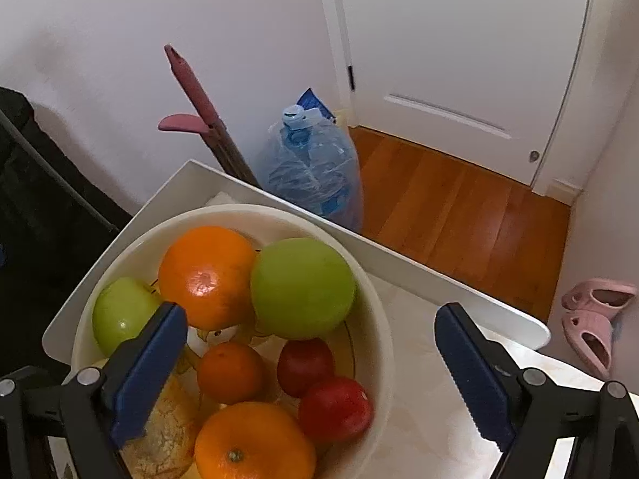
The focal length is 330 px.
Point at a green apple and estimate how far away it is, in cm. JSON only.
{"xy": [300, 285], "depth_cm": 14.5}
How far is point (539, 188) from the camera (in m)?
1.005
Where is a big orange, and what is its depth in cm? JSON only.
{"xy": [207, 277], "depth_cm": 16.4}
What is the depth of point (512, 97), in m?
0.829
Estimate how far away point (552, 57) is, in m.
0.641
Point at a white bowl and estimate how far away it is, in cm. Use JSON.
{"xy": [378, 366], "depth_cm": 14.3}
